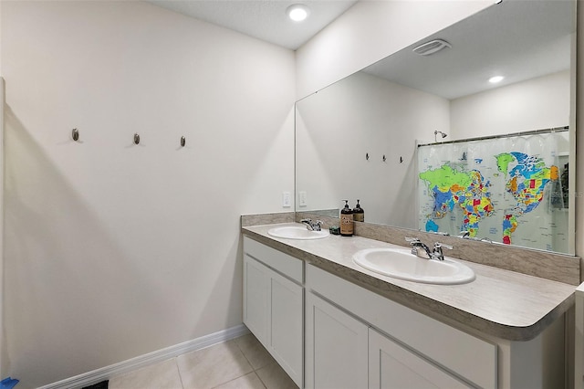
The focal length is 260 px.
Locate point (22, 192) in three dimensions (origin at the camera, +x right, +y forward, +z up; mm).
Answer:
(-1476, 1441, 12)

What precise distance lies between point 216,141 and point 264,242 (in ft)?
2.81

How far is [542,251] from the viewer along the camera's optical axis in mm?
1016

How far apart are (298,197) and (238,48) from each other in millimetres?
1311

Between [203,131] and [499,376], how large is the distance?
6.50ft

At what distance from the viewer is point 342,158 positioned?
200 cm

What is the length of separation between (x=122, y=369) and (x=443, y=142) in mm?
2355

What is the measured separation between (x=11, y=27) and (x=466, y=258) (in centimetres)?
261

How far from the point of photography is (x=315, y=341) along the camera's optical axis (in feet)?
4.33

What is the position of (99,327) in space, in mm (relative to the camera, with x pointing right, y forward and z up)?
(-1196, 1640, -827)

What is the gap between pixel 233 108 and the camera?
2.07 m

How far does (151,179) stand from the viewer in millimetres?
1775

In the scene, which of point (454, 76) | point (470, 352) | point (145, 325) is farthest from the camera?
point (145, 325)

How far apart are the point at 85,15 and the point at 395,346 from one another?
2.35m

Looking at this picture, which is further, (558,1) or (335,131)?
(335,131)

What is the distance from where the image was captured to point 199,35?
1933mm

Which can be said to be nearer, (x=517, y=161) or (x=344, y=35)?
(x=517, y=161)

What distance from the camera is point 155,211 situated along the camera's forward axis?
5.90 ft

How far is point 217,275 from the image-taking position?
2033mm

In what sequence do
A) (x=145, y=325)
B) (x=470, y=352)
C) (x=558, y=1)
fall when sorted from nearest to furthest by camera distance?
(x=470, y=352)
(x=558, y=1)
(x=145, y=325)

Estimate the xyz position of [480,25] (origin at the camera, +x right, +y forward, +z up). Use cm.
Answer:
(85, 119, 77)

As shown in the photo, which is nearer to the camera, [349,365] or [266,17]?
[349,365]

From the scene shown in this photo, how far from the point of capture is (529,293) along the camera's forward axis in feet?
2.83
